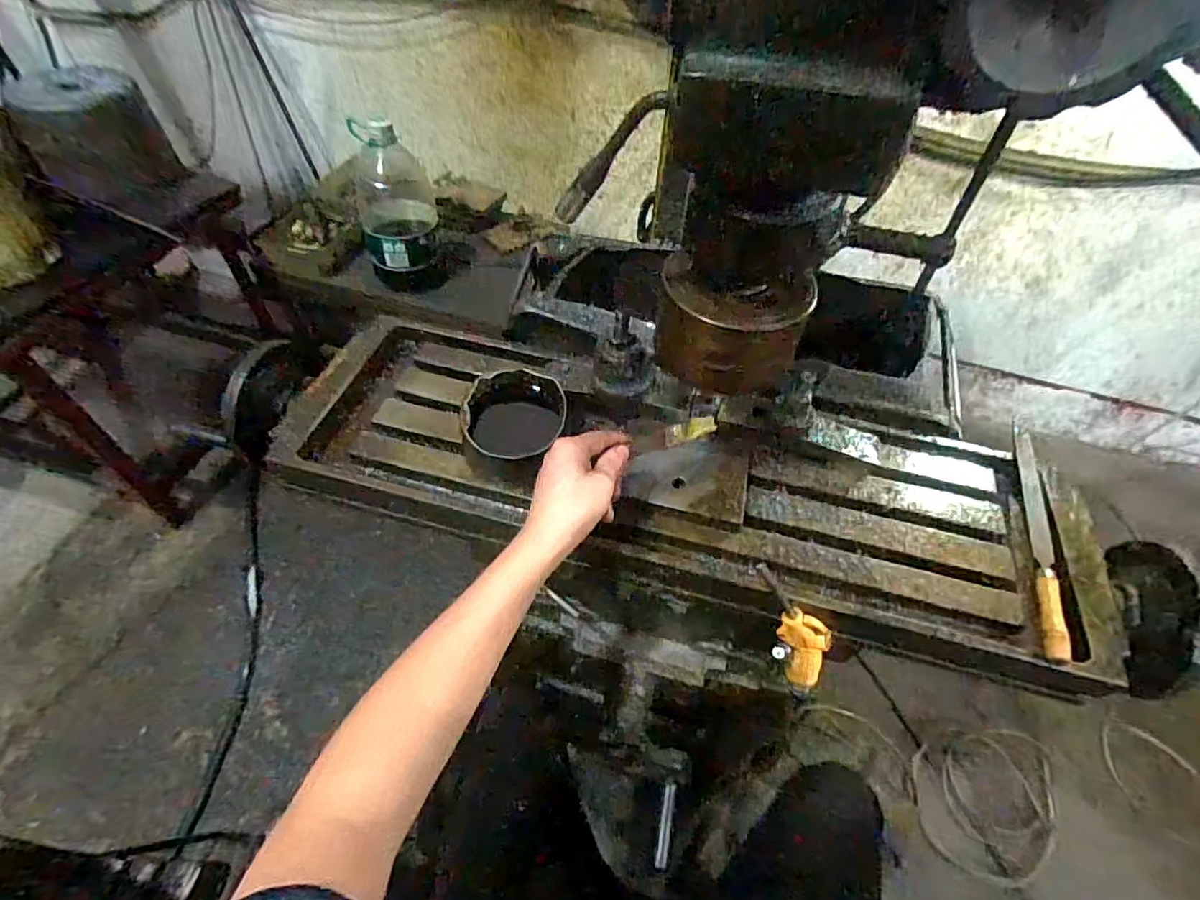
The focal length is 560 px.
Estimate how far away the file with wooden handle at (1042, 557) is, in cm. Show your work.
Endpoints: (1025, 431), (1058, 663)
Physical size: about 23.2 cm
Apparent size = sqrt((1058 - 1025)^2 + (663 - 431)^2) = 234 px
Distance = focal length * physical size / apparent size = 560 * 23.2 / 234 = 55.5 cm
